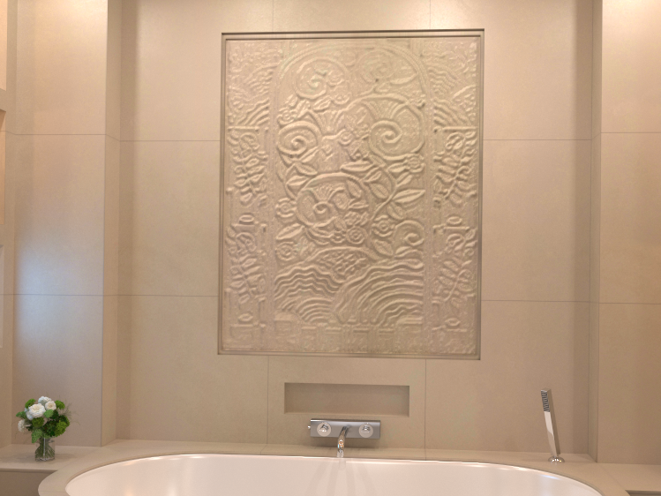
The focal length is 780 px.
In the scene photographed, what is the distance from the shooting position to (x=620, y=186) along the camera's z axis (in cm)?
293

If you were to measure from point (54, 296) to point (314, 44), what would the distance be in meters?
1.47

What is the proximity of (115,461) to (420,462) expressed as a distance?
1141 millimetres

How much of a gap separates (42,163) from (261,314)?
106cm

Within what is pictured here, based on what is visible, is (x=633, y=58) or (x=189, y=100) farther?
(x=189, y=100)

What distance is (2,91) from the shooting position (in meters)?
3.08

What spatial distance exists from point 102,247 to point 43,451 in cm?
81

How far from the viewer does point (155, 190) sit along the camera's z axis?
327cm

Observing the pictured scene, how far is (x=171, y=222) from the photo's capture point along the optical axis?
128 inches

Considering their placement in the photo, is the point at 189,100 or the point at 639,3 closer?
the point at 639,3

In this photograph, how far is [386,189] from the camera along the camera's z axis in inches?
126

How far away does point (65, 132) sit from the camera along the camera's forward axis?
10.4 feet

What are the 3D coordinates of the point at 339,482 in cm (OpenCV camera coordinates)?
(3, 89, 295)

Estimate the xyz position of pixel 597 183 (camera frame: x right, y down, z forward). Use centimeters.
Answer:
(102, -25, 299)

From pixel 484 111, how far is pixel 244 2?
108 cm

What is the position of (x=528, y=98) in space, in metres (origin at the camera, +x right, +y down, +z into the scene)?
(0.79, -0.59, 3.12)

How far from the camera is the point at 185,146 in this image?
10.7ft

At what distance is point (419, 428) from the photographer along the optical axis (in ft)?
10.2

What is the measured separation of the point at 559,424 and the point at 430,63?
1.53m

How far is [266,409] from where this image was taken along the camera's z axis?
3181mm
